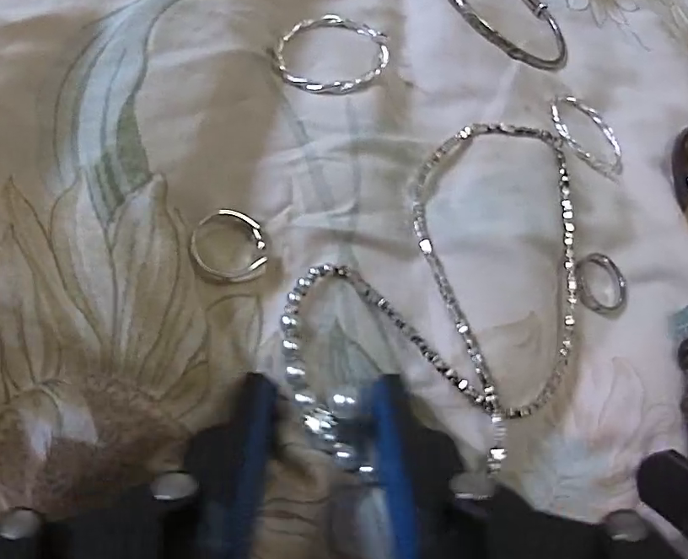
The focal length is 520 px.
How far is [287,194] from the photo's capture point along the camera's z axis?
5.30 inches

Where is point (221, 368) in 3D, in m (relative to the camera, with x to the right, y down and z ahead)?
(-0.027, 0.020, 0.111)

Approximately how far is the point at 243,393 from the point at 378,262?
0.162 feet

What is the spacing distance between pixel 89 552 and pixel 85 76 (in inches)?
4.44

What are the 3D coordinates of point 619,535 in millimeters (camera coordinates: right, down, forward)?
(42, 40, 64)

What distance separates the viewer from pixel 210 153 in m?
0.13

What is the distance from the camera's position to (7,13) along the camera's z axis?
0.11 metres

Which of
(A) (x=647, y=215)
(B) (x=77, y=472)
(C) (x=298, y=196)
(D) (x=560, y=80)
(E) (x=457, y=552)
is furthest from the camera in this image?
(D) (x=560, y=80)

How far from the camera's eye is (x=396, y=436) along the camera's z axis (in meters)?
0.10

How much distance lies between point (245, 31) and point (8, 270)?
99mm

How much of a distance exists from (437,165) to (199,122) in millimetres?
70

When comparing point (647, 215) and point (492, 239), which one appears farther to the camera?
point (647, 215)

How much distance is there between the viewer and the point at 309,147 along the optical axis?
0.14 meters

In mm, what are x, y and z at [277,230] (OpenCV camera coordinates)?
(-17, -12, 130)

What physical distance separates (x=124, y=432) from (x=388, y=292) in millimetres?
71

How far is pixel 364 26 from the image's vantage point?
0.558ft

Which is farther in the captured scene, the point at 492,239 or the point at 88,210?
the point at 492,239

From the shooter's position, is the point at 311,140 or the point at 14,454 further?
the point at 311,140

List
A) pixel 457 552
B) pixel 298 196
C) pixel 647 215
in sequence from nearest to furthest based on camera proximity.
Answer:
pixel 457 552 < pixel 298 196 < pixel 647 215

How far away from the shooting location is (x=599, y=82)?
0.680 feet

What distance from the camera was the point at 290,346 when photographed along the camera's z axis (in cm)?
11.7

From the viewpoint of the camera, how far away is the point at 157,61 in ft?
0.41

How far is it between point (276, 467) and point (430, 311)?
55 mm
